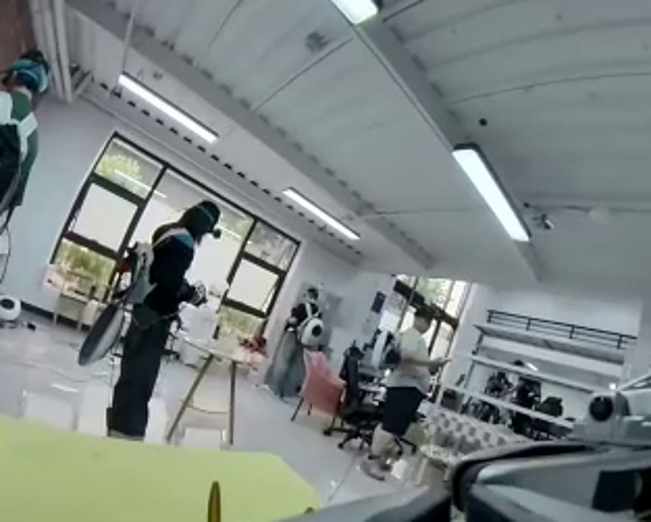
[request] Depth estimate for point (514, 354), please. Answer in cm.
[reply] The depth is 313.7 centimeters.
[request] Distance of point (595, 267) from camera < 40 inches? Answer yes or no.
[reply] No
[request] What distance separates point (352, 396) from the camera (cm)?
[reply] I'd estimate 309.3 centimeters.
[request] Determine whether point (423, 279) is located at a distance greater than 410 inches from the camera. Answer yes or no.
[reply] No
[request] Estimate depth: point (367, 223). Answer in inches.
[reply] Point (367, 223) sits about 165.8 inches away.
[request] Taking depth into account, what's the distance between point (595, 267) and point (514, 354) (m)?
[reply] Approximately 1.453 meters.
